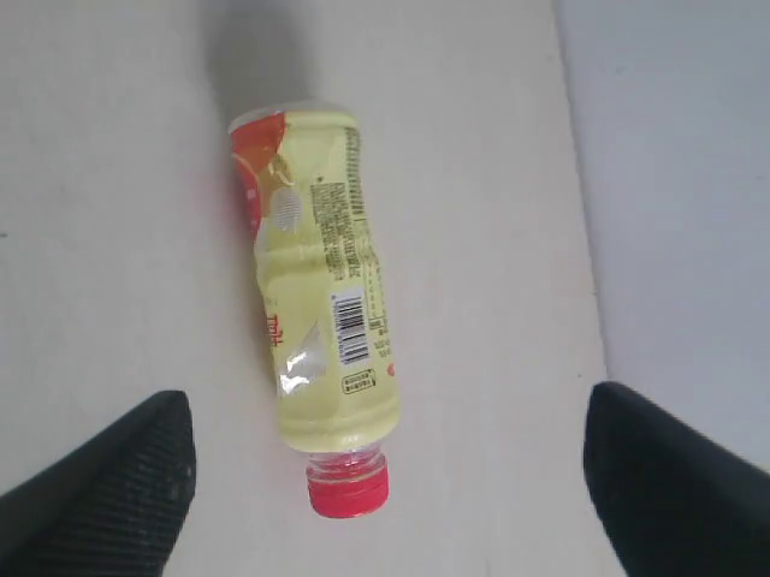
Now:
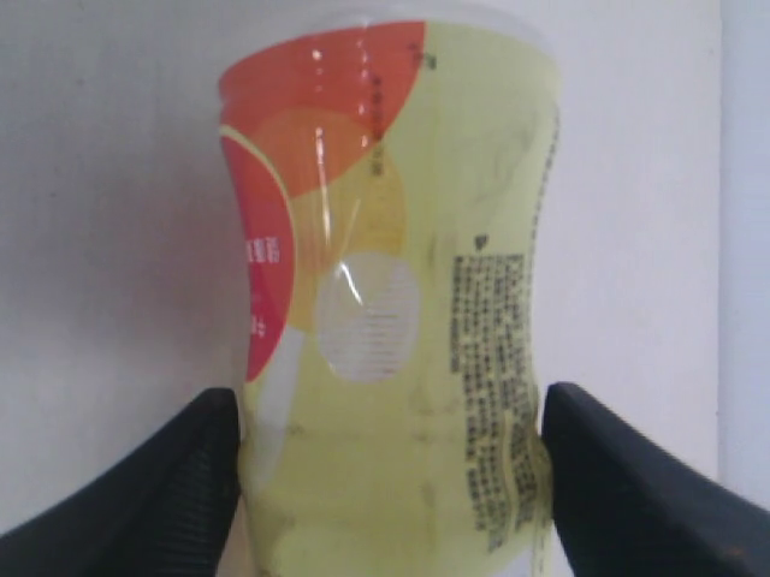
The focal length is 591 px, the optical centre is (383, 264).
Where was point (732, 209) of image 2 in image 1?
[557, 153]
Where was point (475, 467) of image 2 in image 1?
[328, 253]
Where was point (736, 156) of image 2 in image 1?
[557, 120]
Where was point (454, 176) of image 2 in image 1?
[304, 158]
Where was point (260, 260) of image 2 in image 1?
[251, 197]
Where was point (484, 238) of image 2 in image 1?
[321, 178]
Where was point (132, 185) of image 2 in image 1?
[203, 180]
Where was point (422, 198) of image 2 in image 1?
[295, 167]
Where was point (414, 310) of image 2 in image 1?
[299, 204]
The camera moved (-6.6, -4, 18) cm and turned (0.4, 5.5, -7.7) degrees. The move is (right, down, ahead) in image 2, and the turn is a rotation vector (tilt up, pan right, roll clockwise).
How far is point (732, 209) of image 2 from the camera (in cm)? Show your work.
Same point in image 1: (557, 153)
Lens distortion: small
Corrected for the turn = (557, 153) rotated by (-0.4, -5.5, 7.7) degrees = (509, 180)
Parallax in x = 509 - 732 = -223 px
Pixels from centre = 509 - 383 = 126 px
Depth = (focal length * move right - pixels from centre * move ahead) / parallax = (591 * (-6.6) - 126 * 18) / (-223) = (-3900.6 - 2268) / (-223) = -6168.6 / (-223) = 27.7 cm
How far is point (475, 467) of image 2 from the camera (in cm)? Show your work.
Same point in image 1: (328, 253)
Lens distortion: small
Corrected for the turn = (328, 253) rotated by (-0.4, -5.5, 7.7) degrees = (272, 246)
Parallax in y = 246 - 467 = -221 px
Pixels from centre = 246 - 264 = -18 px
Depth = (focal length * move down - pixels from centre * move ahead) / parallax = (591 * (-4) - (-18) * 18) / (-221) = (-2364 - (-324)) / (-221) = -2040 / (-221) = 9.2 cm
